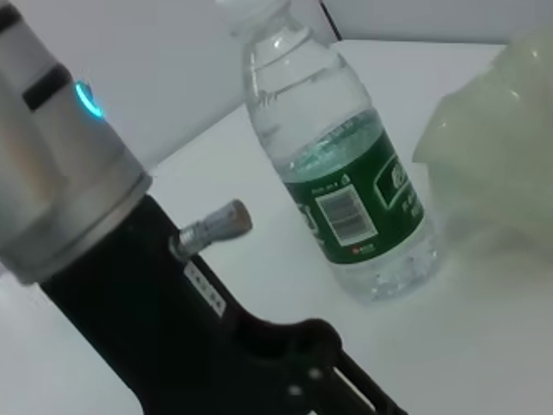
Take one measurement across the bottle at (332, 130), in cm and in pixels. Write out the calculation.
True size ≈ 5.8 cm
Opposite edges: (271, 162), (374, 110)
Size in pixels = √((374 - 271)² + (162 - 110)²) = 115 px
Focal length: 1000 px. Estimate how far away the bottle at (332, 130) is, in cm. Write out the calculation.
Distance = focal length · true size / size in pixels = 1000 · 5.8 / 115 = 50.4 cm
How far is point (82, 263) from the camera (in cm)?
32.0
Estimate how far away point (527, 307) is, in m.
0.471
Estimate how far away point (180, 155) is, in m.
0.907
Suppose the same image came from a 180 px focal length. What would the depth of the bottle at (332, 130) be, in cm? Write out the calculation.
Distance = focal length · true size / size in pixels = 180 · 5.8 / 115 = 9.1 cm
